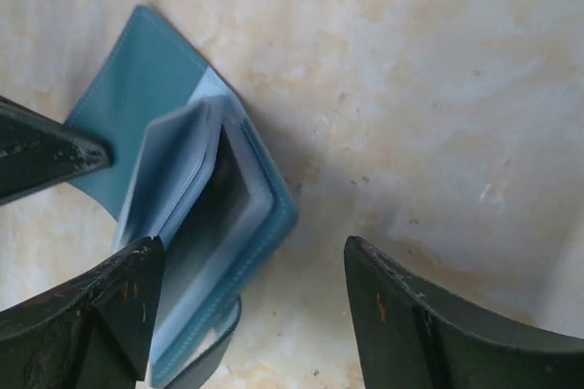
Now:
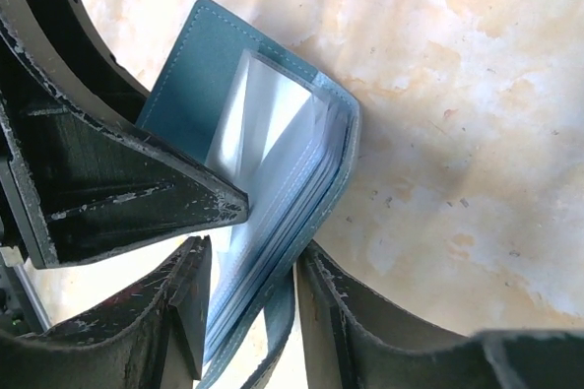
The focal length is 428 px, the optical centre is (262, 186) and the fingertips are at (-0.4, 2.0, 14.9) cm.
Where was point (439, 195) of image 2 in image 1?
[343, 175]
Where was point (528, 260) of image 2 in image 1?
[425, 226]
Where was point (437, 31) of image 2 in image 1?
[325, 20]
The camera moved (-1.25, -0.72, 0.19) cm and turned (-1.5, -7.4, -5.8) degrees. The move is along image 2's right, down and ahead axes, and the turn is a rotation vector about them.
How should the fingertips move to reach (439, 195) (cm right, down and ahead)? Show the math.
Match in image 1: (343, 175)
Lens distortion: small
Without the rotation = (343, 175) rotated by (1.5, 7.4, 5.8) degrees = (403, 175)
Shift in x = 403 - 439 = -36 px
Pixels from centre = 403 - 262 = 141 px
Depth = (focal length * move right - pixels from centre * move ahead) / shift = (428 * (-1.25) - 141 * 0.19) / (-36) = (-535 - 26.79) / (-36) = -561.79 / (-36) = 15.6 cm
Right of the camera = (x - centre x) * depth / focal length = (439 - 262) * 15.6 / 428 = 6.5 cm
Down from the camera = (y - centre y) * depth / focal length = (195 - 186) * 15.6 / 428 = 0.3 cm
From the fingertips = (right, down, depth) - fingertips = (6.5, 0.3, 15.6) - (-0.4, 2.0, 14.9) = (6.9, -1.7, 0.7) cm
Would the fingertips close on that exact spot? no
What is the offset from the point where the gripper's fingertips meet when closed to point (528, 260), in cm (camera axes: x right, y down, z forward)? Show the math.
Match in image 1: (425, 226)
Lens distortion: small
Without the rotation = (425, 226) rotated by (1.5, 7.4, 5.8) degrees = (487, 237)
Shift in x = 487 - 528 = -41 px
Pixels from centre = 487 - 262 = 225 px
Depth = (focal length * move right - pixels from centre * move ahead) / shift = (428 * (-1.25) - 225 * 0.19) / (-41) = (-535 - 42.75) / (-41) = -577.75 / (-41) = 14.1 cm
Right of the camera ~ 8.9 cm
Down from the camera ~ 2.5 cm
From the fingertips = (right, down, depth) - fingertips = (8.9, 2.5, 14.1) - (-0.4, 2.0, 14.9) = (9.3, 0.5, -0.8) cm
Would the fingertips close on that exact spot? no
